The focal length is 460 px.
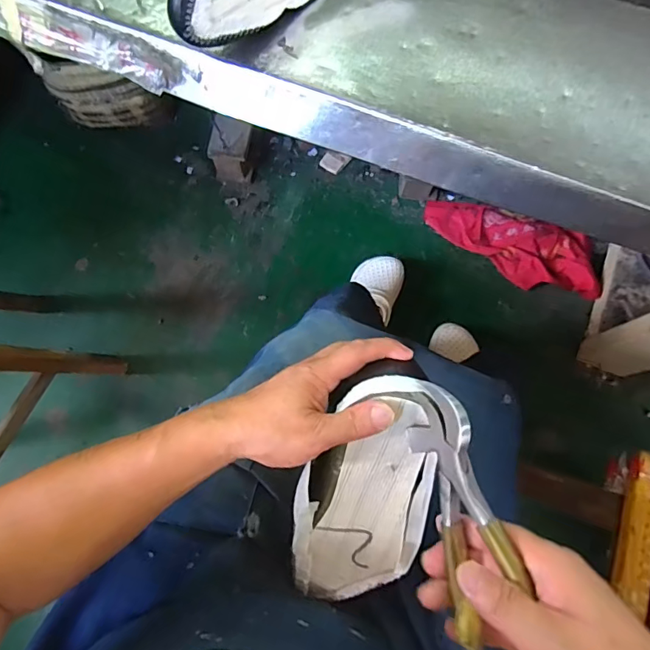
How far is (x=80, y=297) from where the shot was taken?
3.586 feet

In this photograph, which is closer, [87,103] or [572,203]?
[572,203]

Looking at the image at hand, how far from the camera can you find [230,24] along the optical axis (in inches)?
16.15

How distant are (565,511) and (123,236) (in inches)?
45.64

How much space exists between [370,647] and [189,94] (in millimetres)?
557

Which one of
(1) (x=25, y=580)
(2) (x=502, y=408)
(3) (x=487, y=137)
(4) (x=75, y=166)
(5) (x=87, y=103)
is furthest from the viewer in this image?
(4) (x=75, y=166)

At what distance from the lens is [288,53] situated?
1.465 ft

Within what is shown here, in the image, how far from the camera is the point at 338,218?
1.178m

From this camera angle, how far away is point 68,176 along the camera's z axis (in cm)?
120.5

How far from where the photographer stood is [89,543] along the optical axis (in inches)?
13.02

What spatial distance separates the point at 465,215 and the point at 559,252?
230mm

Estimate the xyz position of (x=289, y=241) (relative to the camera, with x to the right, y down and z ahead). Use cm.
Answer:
(-9.5, -21.7, 116.1)

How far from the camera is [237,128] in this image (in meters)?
1.071

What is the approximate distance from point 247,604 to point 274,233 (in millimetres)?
884

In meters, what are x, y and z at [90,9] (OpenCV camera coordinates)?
(-0.250, -0.336, 0.457)

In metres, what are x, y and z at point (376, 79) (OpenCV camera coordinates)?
(0.048, -0.238, 0.435)

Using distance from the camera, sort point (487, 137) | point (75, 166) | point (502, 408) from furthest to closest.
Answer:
point (75, 166) → point (502, 408) → point (487, 137)

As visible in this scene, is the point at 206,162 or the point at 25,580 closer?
the point at 25,580

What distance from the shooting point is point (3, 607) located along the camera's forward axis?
31.3 centimetres

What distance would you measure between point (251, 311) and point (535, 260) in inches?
26.93

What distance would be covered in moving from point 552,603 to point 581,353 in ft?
2.993

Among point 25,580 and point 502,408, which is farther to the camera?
point 502,408

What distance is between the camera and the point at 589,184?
1.331ft
